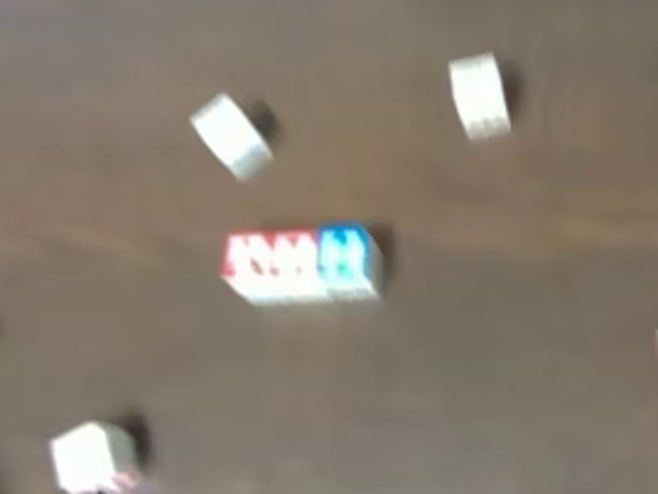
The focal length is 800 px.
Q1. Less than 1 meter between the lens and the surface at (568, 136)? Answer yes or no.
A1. Yes.

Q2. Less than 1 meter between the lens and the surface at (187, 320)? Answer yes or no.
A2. Yes.

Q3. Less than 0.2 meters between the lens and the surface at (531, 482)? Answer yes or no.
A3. No.

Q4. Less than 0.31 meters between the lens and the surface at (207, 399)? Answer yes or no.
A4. No.

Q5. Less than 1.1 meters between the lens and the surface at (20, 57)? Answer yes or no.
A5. Yes.

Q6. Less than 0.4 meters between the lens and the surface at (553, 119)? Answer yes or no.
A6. No.

